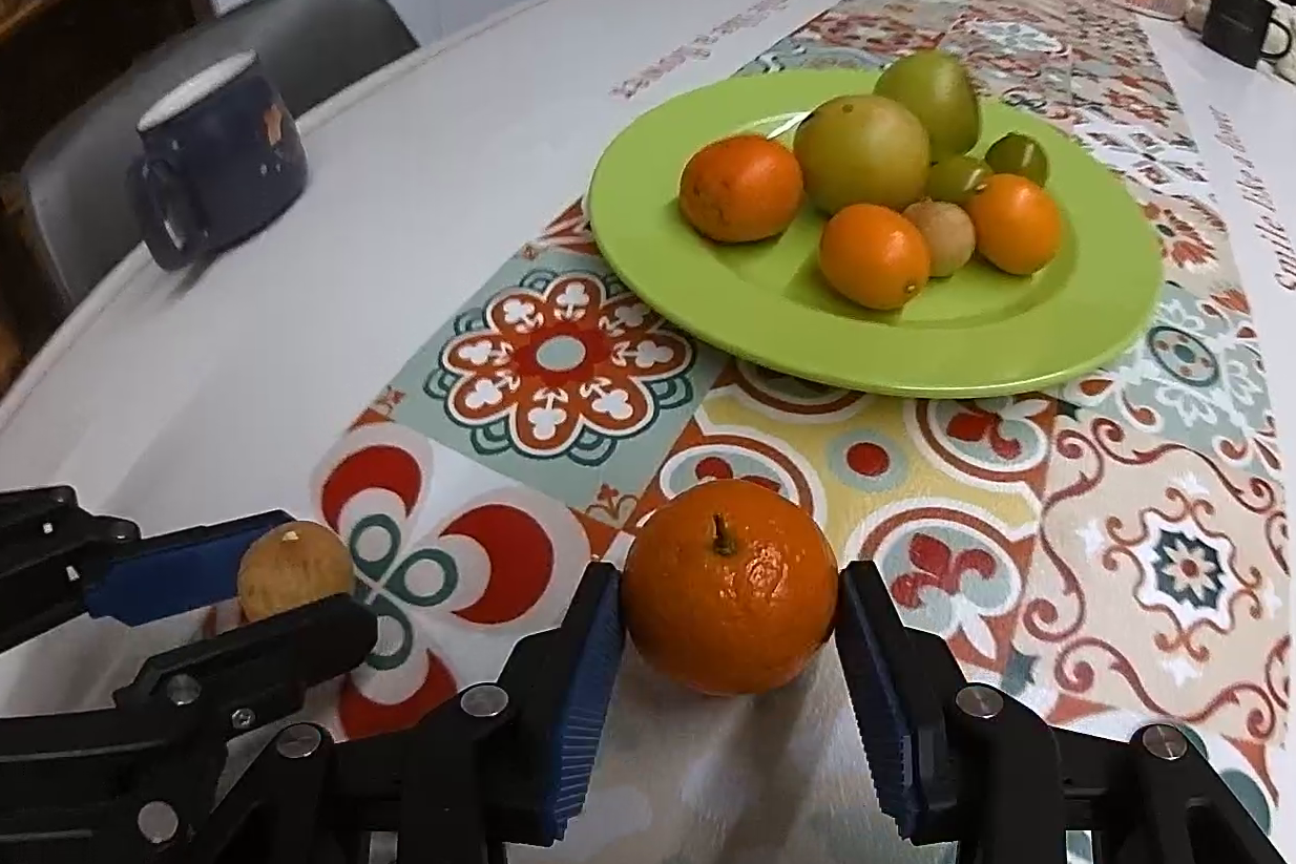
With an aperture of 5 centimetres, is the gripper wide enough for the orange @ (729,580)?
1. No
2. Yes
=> 2
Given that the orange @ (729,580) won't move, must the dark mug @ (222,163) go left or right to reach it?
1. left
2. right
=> 2
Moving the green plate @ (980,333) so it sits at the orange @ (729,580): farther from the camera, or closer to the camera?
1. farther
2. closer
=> 2
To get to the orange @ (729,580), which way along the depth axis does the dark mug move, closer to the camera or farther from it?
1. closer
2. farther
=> 1
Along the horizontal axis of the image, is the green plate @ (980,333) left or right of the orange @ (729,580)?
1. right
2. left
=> 1
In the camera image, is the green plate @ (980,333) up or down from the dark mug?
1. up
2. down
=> 2
